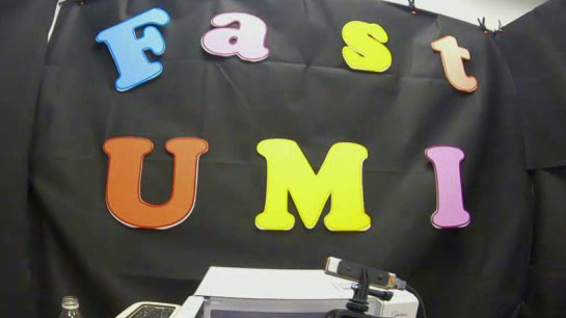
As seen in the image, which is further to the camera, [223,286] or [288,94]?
[288,94]

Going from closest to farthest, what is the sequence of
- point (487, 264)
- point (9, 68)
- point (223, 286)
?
point (223, 286)
point (9, 68)
point (487, 264)

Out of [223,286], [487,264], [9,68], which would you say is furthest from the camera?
[487,264]

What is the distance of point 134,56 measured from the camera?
3.050ft

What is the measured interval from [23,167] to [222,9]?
2.793ft

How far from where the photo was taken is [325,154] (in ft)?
3.10

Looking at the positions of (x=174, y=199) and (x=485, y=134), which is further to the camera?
(x=485, y=134)

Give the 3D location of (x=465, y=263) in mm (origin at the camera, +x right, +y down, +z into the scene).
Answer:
(608, 339, 907)

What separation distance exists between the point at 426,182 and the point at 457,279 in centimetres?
36.2

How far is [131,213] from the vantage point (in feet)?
2.65

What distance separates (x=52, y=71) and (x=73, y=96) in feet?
0.46

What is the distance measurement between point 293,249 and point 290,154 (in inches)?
11.65

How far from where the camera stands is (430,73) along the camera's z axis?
40.66 inches

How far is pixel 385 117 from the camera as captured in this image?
3.262 ft

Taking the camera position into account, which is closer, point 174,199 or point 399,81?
point 174,199

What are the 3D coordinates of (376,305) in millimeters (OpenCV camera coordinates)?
(162, 255, 474)

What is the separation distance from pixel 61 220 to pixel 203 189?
1.362 feet

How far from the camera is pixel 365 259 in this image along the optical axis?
864 millimetres

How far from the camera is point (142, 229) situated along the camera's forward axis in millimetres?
808

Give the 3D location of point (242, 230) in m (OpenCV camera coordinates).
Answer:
(-0.104, 0.212, 0.851)

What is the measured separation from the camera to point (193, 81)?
949 millimetres

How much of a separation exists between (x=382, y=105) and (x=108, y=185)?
85.5cm

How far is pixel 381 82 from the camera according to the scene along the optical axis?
3.347 feet
